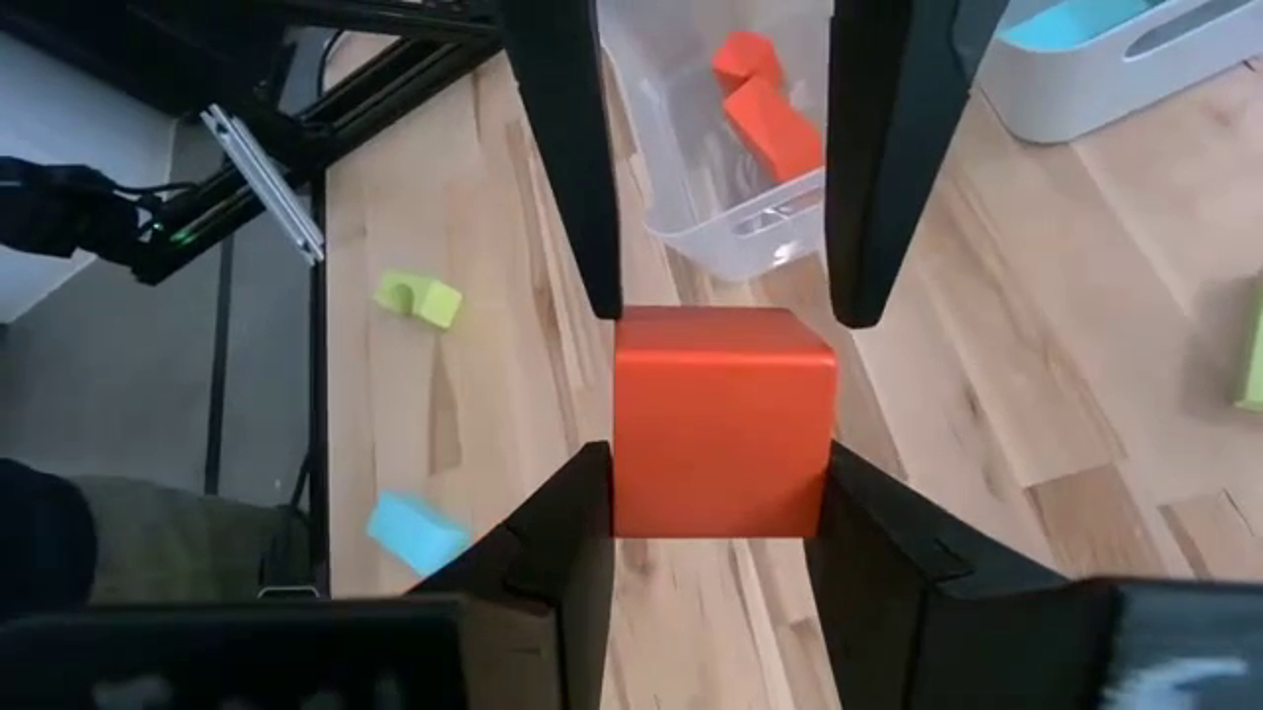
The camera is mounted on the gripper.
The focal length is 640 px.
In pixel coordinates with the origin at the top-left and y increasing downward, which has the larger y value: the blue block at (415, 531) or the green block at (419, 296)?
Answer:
the blue block
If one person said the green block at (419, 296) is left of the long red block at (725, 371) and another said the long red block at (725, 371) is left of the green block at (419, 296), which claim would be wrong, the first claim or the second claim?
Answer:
the second claim
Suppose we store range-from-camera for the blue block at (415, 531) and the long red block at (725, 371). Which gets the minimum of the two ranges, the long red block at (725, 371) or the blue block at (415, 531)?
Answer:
the long red block
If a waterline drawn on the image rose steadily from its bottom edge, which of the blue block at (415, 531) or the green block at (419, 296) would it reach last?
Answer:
the green block
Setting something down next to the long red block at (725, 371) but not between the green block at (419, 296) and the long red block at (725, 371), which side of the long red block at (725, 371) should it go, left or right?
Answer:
right
